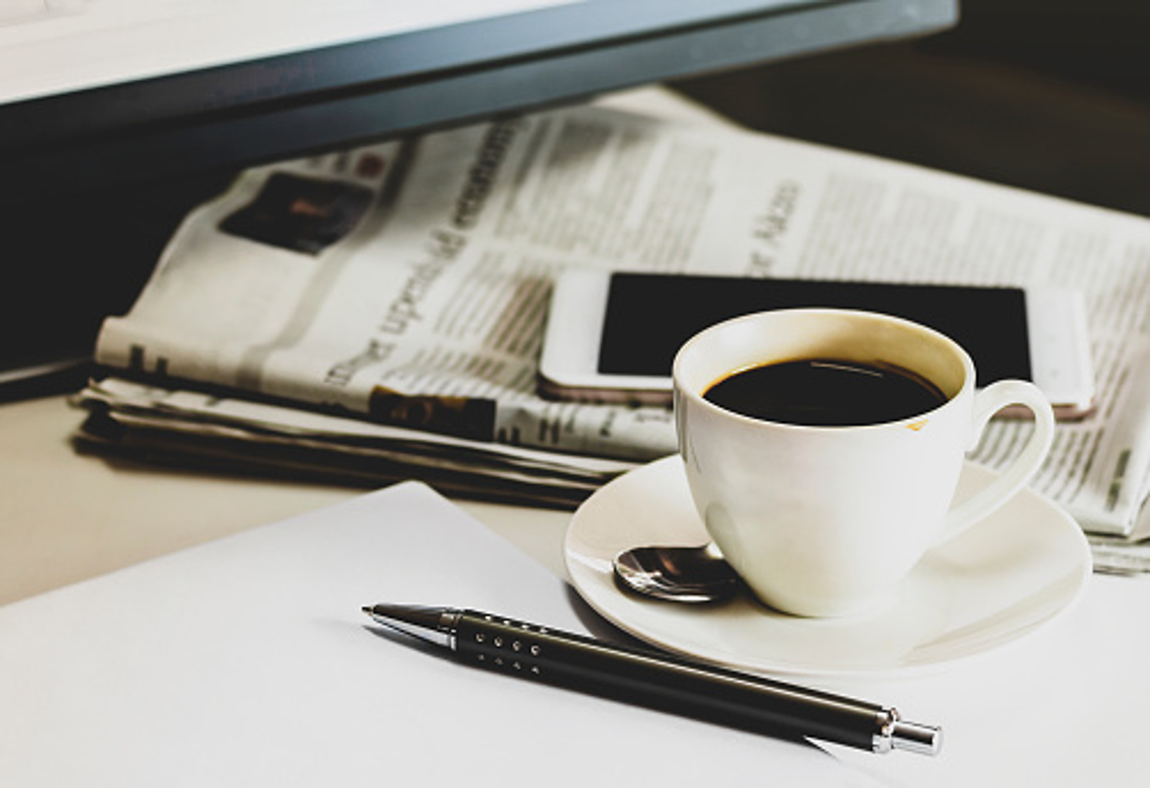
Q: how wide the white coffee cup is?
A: 9.2 centimetres
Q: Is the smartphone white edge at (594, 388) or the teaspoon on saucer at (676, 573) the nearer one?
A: The teaspoon on saucer
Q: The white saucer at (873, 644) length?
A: 13.1 centimetres
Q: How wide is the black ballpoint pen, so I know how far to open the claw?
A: 1.2 centimetres
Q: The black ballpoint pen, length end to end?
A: 14.3 centimetres
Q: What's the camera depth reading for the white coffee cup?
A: 48.9 centimetres
